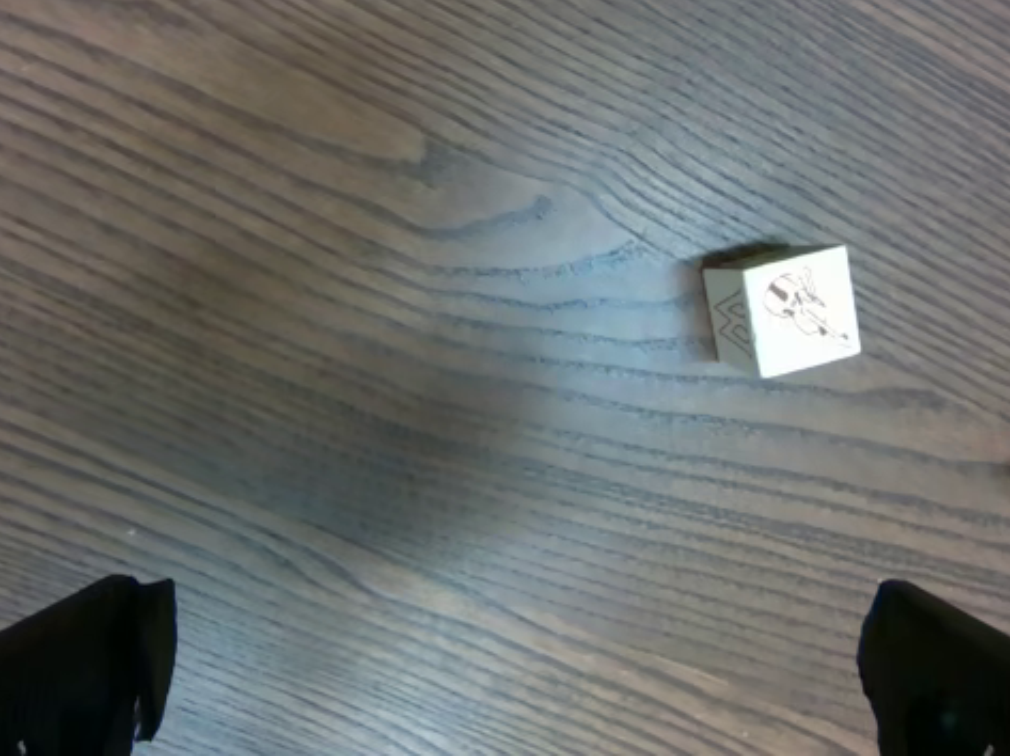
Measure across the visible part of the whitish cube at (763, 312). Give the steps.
True size ≈ 4.2 cm
Edges: (706, 321), (856, 299)
Size in pixels = √((856 − 706)² + (321 − 299)²) = 152 px
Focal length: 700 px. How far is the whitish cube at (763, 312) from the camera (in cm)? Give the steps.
Distance = focal length × true size / size in pixels = 700 × 4.2 / 152 = 19.3 cm
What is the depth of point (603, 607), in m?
0.229
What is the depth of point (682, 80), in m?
0.206
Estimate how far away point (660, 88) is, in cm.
20.6
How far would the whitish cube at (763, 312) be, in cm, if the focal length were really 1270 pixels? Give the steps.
Distance = focal length × true size / size in pixels = 1270 × 4.2 / 152 = 35.1 cm
